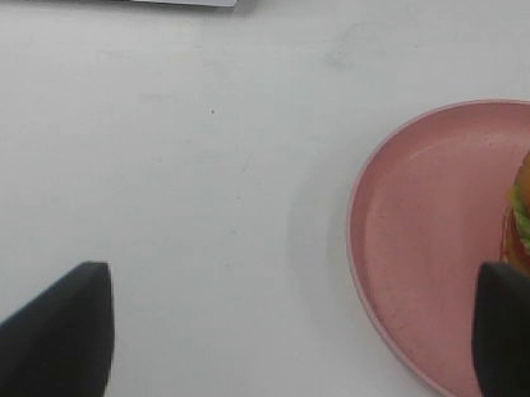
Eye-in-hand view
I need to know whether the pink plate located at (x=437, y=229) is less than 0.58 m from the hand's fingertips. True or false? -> true
